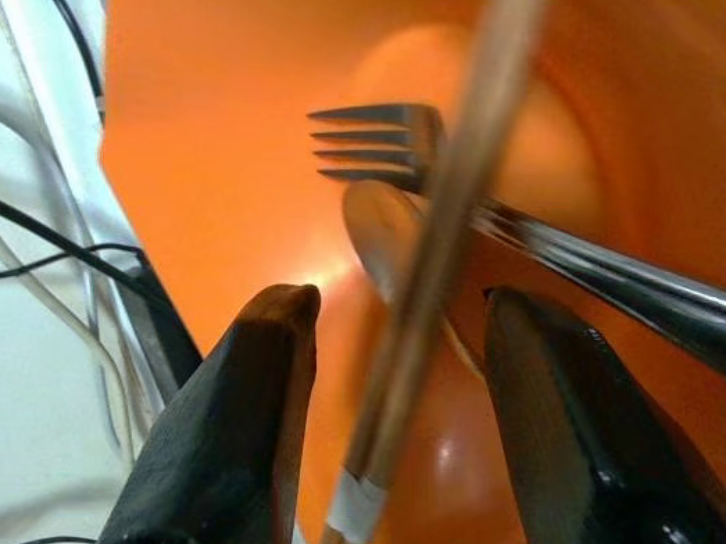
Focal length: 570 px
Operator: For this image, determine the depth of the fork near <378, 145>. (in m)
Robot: 0.158
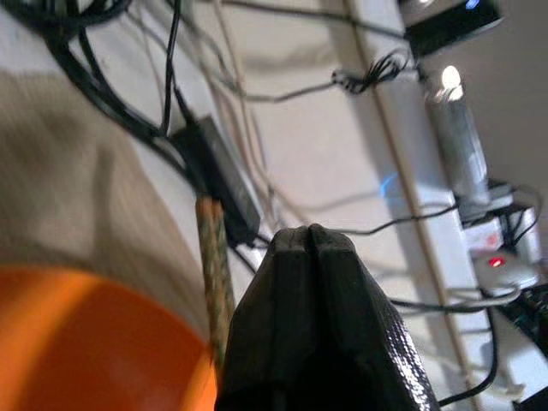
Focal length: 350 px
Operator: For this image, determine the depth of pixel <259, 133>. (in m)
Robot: 0.393
